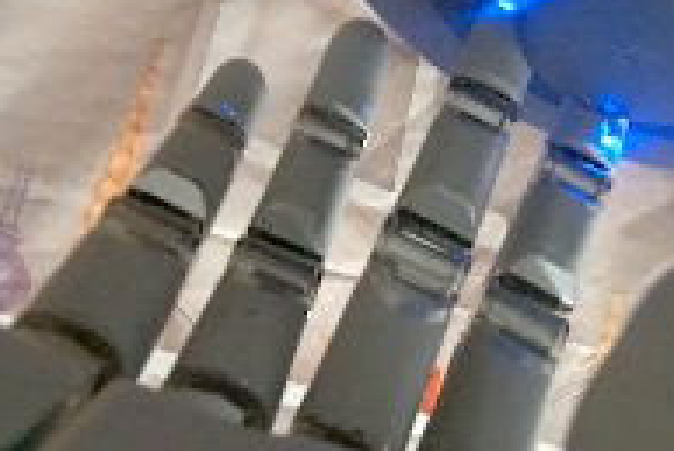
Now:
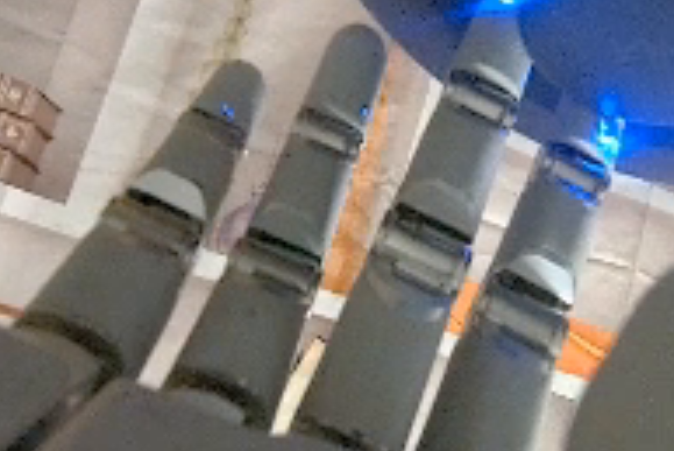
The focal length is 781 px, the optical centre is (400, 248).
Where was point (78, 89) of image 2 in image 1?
out of view
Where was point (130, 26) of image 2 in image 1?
out of view
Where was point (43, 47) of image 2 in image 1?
out of view
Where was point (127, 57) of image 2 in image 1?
out of view
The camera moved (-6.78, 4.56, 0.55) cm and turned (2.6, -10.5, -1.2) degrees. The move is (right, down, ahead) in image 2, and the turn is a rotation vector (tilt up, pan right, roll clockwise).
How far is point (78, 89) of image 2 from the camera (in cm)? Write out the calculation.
Same point in image 1: out of view, so can't triangulate
Estimated depth ≈ 50.7 cm
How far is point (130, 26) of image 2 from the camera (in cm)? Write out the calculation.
Same point in image 1: out of view, so can't triangulate
Estimated depth ≈ 52.1 cm
